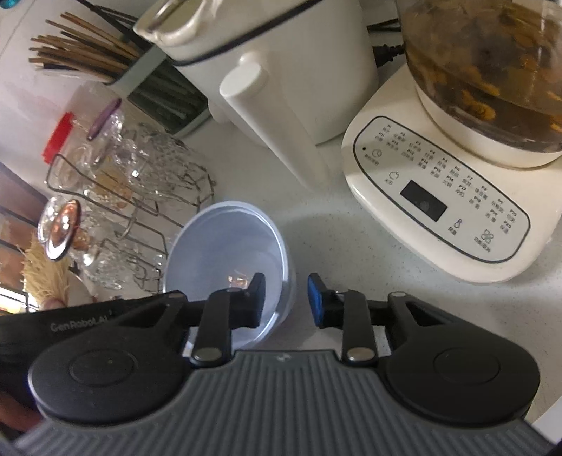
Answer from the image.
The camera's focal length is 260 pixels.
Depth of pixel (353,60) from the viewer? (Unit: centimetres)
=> Approximately 17.1 centimetres.
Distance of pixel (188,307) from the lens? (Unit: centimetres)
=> Approximately 8.8 centimetres.
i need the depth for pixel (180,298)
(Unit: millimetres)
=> Approximately 91 millimetres.
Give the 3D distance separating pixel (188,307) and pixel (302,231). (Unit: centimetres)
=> Approximately 14.1 centimetres.
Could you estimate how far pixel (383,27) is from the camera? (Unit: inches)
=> Approximately 10.4 inches.
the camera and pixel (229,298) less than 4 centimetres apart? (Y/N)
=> N.
